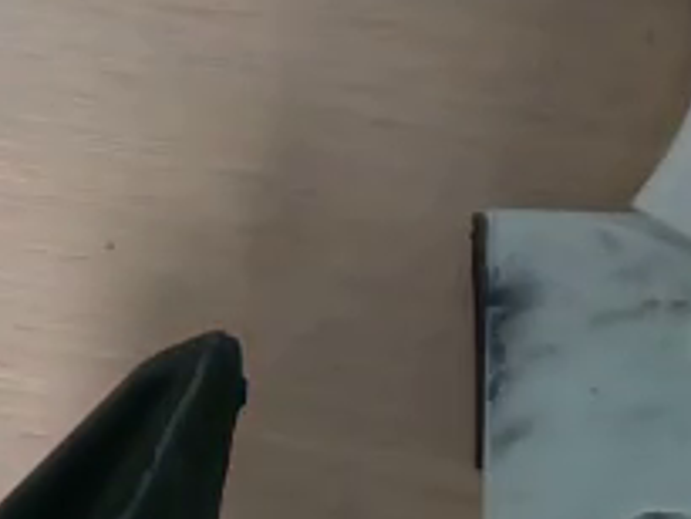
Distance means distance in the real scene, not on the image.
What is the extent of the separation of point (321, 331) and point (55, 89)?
0.054 m

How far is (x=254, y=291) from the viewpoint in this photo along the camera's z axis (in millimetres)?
163

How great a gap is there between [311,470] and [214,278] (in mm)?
31

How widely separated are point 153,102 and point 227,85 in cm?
1.1

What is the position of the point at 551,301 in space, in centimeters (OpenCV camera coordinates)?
(2.6, 0.5, 13.8)

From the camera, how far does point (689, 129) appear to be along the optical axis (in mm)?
141

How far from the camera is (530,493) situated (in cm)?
13.4

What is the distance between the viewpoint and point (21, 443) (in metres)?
0.164

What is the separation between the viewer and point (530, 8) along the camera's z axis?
16.5 centimetres

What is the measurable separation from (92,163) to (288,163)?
0.093 feet

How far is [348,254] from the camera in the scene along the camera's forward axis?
16.2 centimetres

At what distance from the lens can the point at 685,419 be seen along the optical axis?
5.18 inches

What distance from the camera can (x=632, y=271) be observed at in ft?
0.449

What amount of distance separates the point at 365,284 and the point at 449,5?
4.4 cm

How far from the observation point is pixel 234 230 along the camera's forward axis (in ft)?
0.544

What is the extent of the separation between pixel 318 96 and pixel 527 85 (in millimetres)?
31

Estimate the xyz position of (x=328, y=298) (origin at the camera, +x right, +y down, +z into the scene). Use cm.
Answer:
(-0.2, 0.6, 16.1)

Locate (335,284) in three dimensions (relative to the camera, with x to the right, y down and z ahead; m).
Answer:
(-0.001, 0.004, 0.161)
